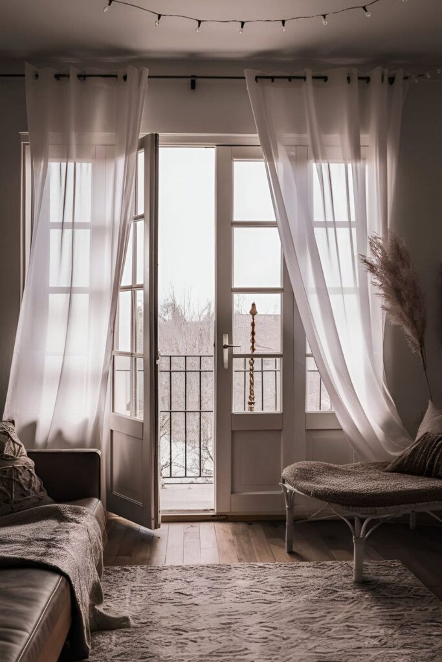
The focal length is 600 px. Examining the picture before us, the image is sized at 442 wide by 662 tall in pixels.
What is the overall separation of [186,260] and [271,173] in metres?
2.04

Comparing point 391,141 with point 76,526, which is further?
point 391,141

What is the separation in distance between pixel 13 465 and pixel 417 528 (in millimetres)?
2368

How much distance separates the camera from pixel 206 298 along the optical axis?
5641 millimetres

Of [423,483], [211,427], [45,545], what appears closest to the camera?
[45,545]

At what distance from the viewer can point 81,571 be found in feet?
7.05

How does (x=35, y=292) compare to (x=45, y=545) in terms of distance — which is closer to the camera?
(x=45, y=545)

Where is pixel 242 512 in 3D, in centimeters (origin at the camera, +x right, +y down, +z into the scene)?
(13, 114, 377)

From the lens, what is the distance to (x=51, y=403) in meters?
3.51

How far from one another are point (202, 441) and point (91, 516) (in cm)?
302

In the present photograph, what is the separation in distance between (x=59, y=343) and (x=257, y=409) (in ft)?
4.24

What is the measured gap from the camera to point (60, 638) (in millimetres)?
1871

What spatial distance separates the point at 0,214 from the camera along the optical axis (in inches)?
142

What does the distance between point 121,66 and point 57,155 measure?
0.71 m

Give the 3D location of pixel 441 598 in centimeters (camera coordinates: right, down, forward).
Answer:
(95, 116, 259)

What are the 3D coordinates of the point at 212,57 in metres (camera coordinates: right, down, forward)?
(-0.05, -1.68, 3.68)

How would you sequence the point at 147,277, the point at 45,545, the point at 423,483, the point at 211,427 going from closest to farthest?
the point at 45,545, the point at 423,483, the point at 147,277, the point at 211,427

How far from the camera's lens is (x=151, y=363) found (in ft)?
11.2

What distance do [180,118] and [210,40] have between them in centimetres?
48

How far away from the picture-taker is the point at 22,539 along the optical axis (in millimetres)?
2182

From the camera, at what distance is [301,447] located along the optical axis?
3785mm

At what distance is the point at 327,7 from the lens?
3.11m
